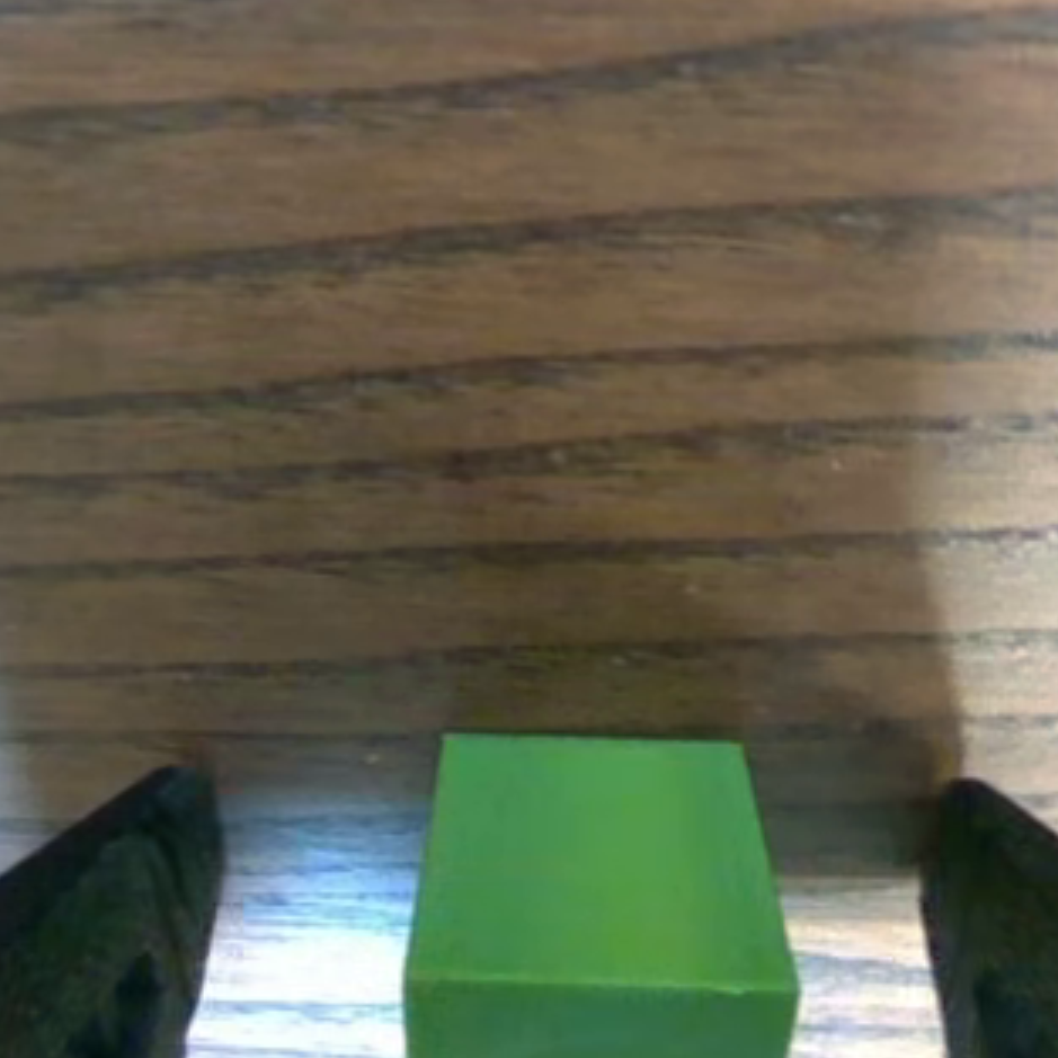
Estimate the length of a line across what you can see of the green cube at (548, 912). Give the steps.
Actual size ≈ 2.5 cm
Edges: (414, 912), (782, 912)
Size in pixels = 782 - 414 = 368 px
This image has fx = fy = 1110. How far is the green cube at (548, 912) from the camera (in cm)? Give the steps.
Depth = focal length * actual size / size in pixels = 1110 * 2.5 / 368 = 7.5 cm
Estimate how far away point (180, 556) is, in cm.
9.1
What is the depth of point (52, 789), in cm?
10.0
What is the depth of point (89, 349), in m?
0.084
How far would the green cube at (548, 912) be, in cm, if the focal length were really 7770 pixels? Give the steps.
Depth = focal length * actual size / size in pixels = 7770 * 2.5 / 368 = 52.8 cm
